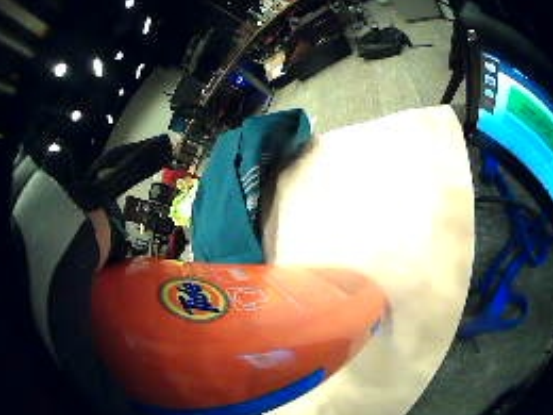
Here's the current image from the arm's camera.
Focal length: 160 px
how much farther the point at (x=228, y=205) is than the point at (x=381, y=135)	8.4 centimetres
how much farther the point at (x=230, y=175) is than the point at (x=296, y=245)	3.1 centimetres
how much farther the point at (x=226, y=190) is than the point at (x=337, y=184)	6.5 centimetres
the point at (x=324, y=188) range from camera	16.1 centimetres
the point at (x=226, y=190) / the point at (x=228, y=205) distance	2.3 centimetres
